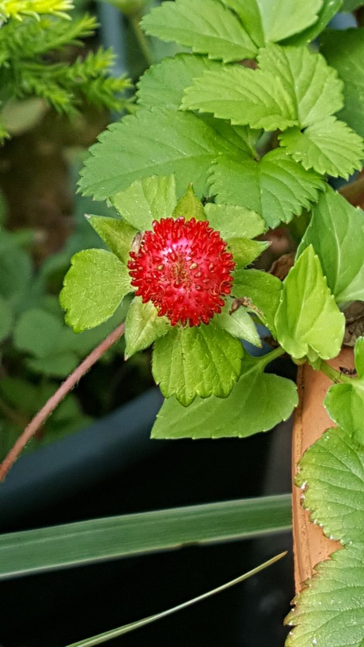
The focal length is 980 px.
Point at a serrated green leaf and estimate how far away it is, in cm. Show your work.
Pixel: (152, 152)
Endpoints: (83, 167), (222, 138)
Span in pixels = √((222 - 83)² + (167 - 138)²) = 142 px
Actual span ≈ 2.1 cm
Distance = focal length × actual span / span in pixels = 980 × 2.1 / 142 = 14.5 cm
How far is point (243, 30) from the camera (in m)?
0.155
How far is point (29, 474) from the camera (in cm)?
17.7
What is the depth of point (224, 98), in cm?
14.6
